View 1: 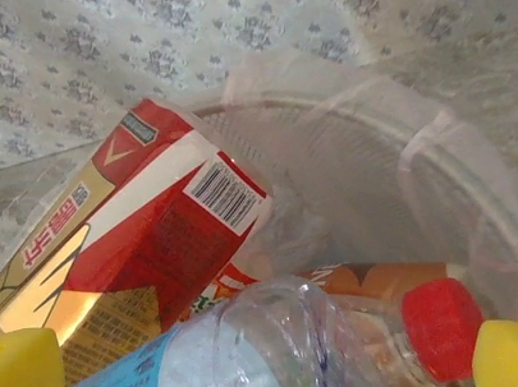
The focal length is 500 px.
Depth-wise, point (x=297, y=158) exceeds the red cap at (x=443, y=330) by eight centimetres.
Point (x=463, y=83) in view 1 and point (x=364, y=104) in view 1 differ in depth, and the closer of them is point (x=364, y=104) in view 1.
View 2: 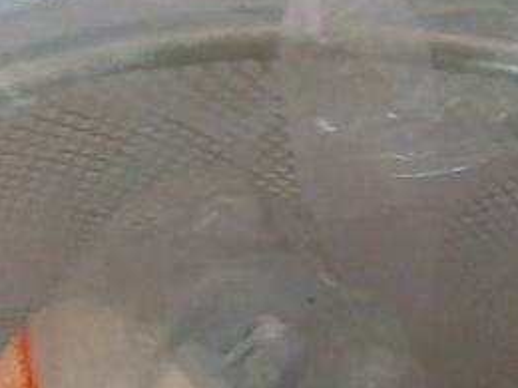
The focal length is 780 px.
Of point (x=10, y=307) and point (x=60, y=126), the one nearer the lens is point (x=60, y=126).
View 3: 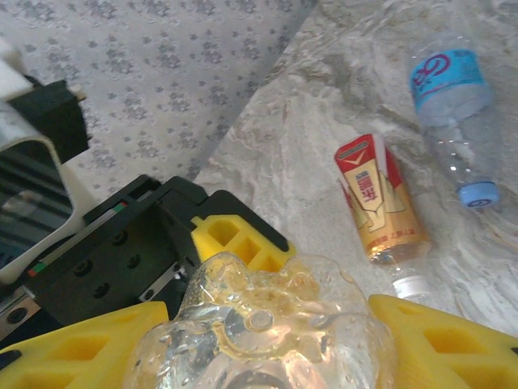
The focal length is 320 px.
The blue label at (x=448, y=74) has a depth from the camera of thirty-two centimetres.
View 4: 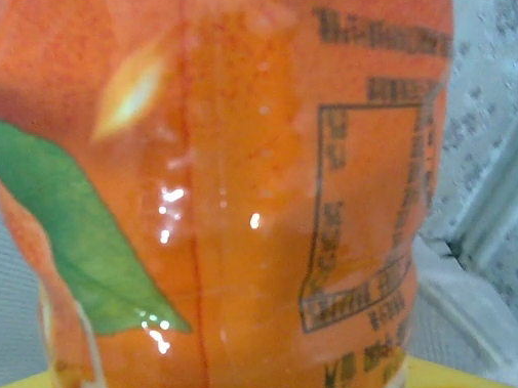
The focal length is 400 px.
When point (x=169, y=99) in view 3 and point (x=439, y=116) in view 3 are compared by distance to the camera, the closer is point (x=439, y=116) in view 3.
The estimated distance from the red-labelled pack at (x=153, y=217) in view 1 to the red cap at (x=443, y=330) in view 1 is eleven centimetres.
